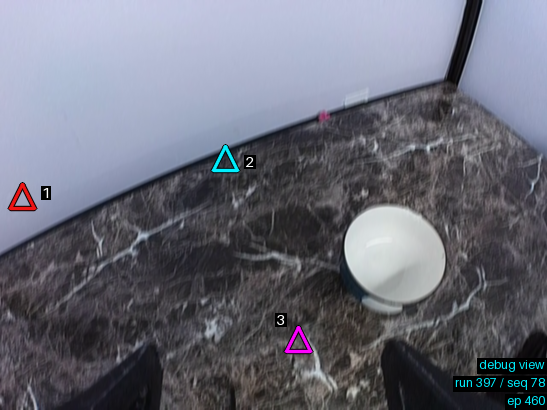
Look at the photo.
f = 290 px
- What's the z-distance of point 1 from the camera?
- roughly 0.340 meters
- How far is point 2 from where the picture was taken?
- roughly 0.454 meters
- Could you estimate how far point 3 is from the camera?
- roughly 0.281 meters
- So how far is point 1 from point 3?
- roughly 0.440 meters
